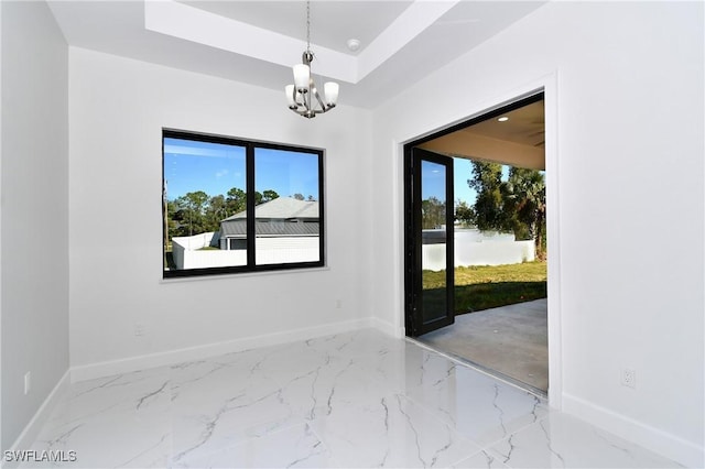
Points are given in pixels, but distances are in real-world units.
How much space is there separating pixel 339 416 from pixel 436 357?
53.7 inches

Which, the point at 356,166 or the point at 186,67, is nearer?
the point at 186,67

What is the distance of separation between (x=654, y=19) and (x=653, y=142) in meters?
0.64

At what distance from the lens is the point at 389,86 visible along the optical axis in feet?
11.5

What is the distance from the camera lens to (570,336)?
218cm

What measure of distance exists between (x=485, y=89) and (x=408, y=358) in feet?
7.88

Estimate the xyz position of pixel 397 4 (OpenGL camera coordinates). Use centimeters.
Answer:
(35, 178, -267)

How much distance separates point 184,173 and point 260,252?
3.51 feet

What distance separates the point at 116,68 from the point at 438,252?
358cm

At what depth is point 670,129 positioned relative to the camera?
1.73 meters

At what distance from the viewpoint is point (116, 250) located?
2.89 m

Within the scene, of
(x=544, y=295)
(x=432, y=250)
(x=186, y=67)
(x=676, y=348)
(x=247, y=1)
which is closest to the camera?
(x=676, y=348)

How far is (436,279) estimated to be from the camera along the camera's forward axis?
3984 millimetres

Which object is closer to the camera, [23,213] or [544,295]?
[23,213]

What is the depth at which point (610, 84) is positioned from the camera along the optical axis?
76.8 inches

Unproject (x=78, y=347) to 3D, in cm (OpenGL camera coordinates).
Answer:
(-220, -91, -276)

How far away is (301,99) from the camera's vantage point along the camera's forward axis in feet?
7.64

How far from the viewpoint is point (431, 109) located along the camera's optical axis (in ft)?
10.7

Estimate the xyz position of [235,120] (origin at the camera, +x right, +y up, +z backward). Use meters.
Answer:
(-1.16, 1.13, -3.41)

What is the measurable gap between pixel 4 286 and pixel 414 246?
317 centimetres

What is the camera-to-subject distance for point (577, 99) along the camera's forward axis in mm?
2104

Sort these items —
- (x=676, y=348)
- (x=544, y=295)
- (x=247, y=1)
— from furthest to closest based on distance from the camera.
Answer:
(x=544, y=295), (x=247, y=1), (x=676, y=348)

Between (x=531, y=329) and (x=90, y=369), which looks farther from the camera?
(x=531, y=329)
